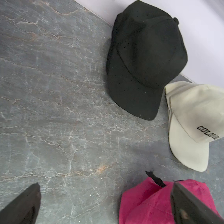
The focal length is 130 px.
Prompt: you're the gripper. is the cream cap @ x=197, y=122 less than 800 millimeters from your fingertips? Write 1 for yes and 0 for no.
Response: 1

